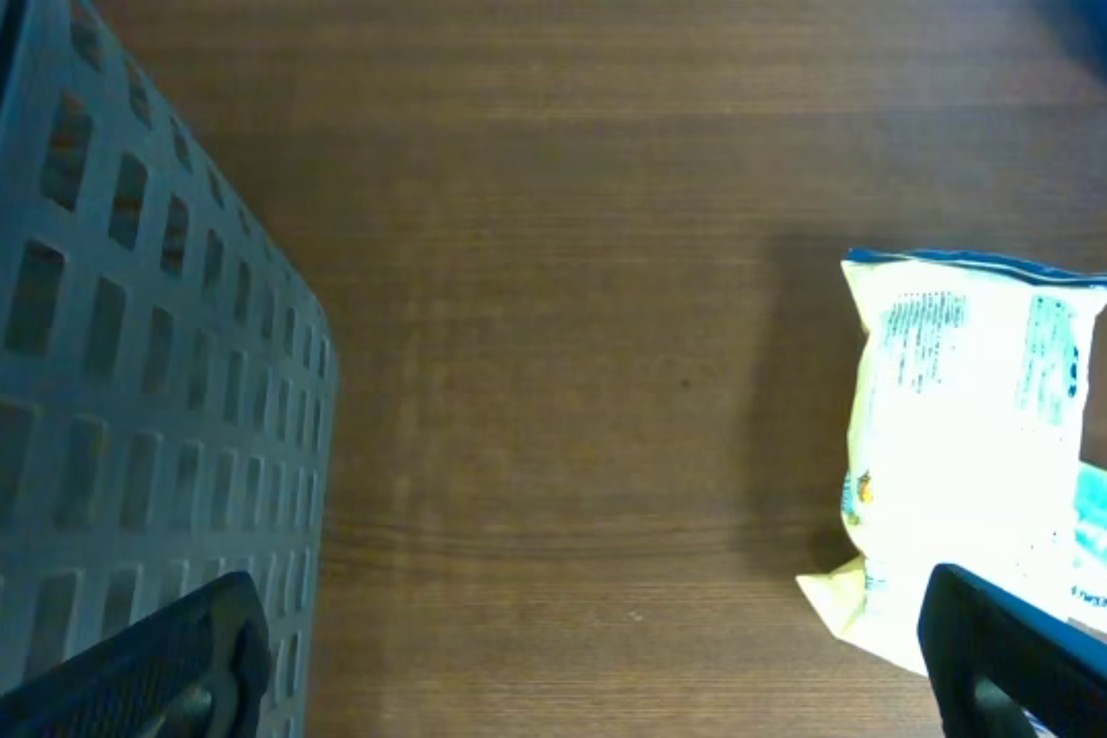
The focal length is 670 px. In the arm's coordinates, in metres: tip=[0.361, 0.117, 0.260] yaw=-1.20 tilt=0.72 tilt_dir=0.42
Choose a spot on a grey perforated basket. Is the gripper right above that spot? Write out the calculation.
Grey perforated basket: pixel (140, 372)
Where the gripper would land: (618, 565)
Gap right in the picture ≈ -0.130 m
Gap up in the picture ≈ 0.054 m
Picture right, in the arm's axes = (cos(yaw), sin(yaw)) = (cos(-1.20), sin(-1.20)) = (0.362, -0.932)
Picture up, in the arm's axes = (-sin(yaw), cos(yaw)) = (0.932, 0.362)
Move = gap right · picture right + gap up · picture up = -0.130 · (0.362, -0.932) + 0.054 · (0.932, 0.362) = (0.003, 0.141) m
New position = tip + move = (0.361, 0.117) + (0.003, 0.141) = (0.364, 0.258) m
Distance to move = √(0.003² + 0.141²) = 0.141 m
Lined up (within 0.02 m)? 0.141 ≥ 0.02, so no
